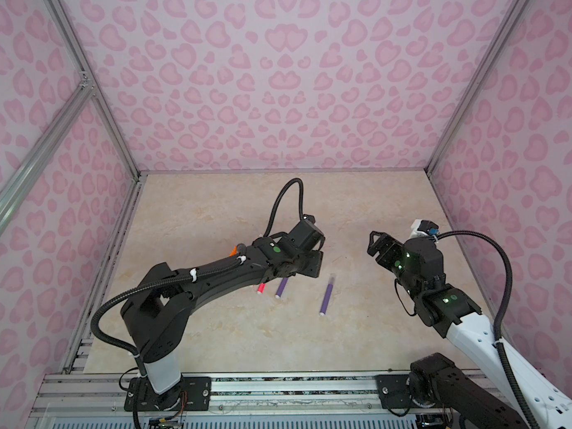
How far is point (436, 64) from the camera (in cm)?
93.6
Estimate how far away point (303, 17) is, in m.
0.846
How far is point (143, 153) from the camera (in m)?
1.195
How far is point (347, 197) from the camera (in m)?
1.150
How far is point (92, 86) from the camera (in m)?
0.943
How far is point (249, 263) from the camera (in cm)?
56.1
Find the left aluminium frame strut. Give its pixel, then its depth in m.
(84, 87), 0.915 m
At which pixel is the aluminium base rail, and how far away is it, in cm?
(99, 395), 76.4 cm
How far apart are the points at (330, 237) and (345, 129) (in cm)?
39.7
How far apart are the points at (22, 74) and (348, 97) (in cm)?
89.0
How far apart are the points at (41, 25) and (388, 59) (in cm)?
94.3
